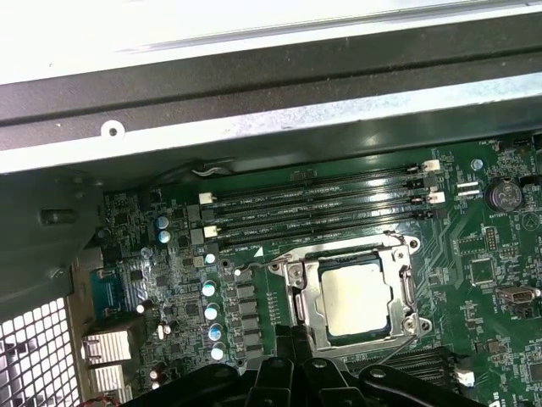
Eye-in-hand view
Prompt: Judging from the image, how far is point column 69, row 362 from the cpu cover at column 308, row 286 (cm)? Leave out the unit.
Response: 14.1

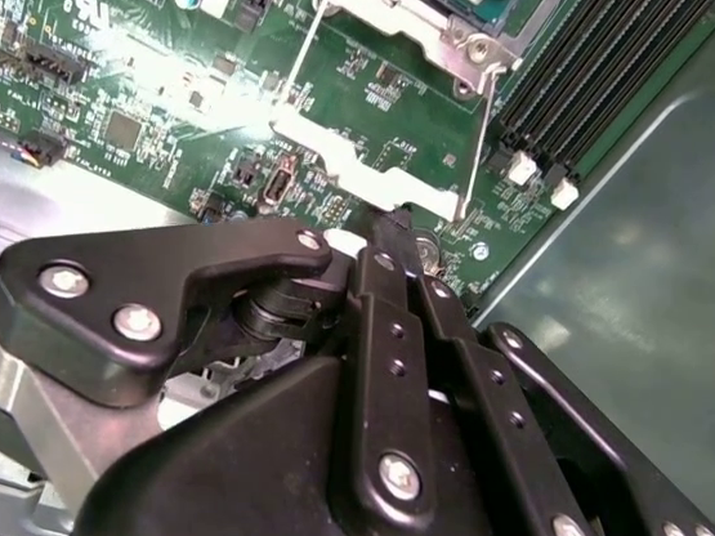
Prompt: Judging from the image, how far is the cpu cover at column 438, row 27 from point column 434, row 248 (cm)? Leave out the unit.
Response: 8.4

